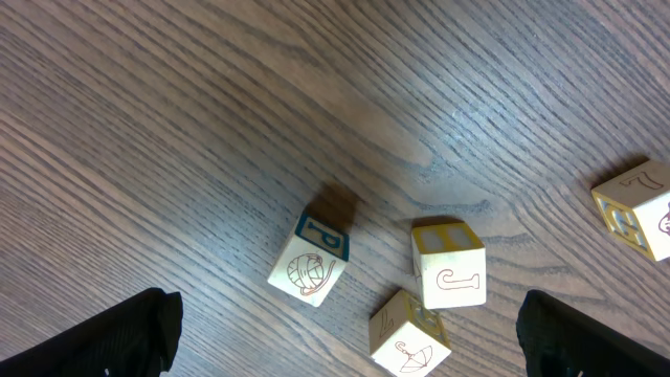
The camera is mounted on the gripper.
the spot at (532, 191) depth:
17.6 cm
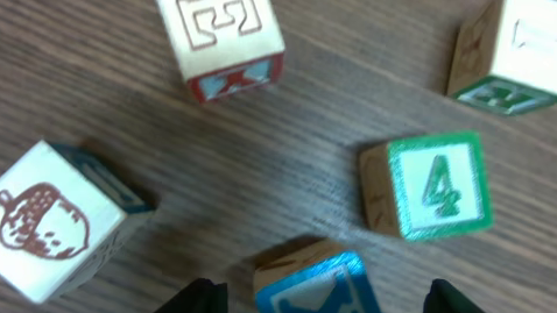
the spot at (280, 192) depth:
13.5 cm
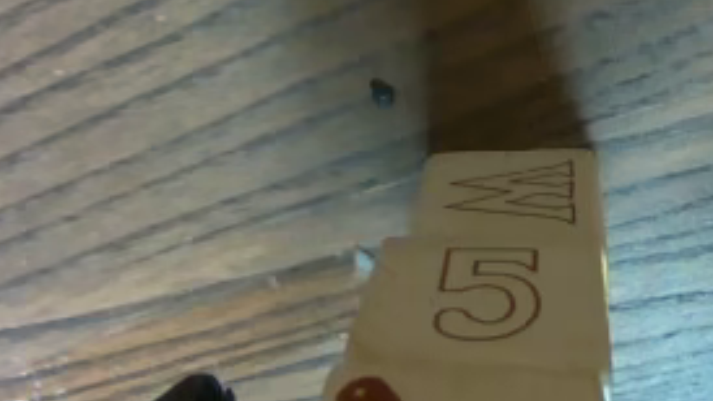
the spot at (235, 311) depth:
17.6 cm
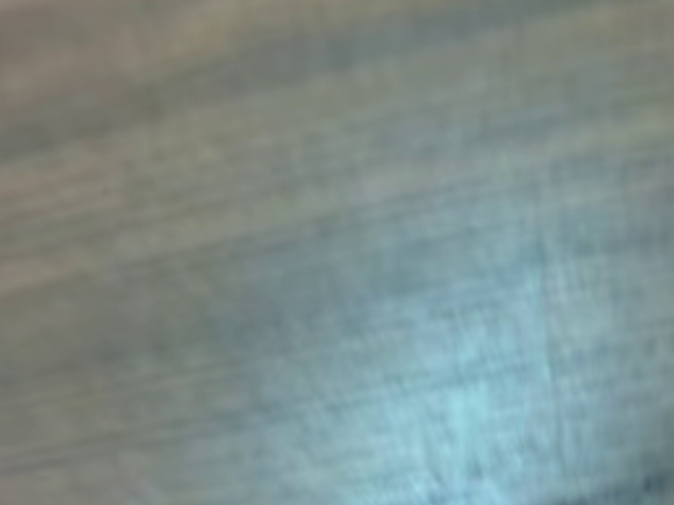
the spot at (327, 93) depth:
15.5 cm
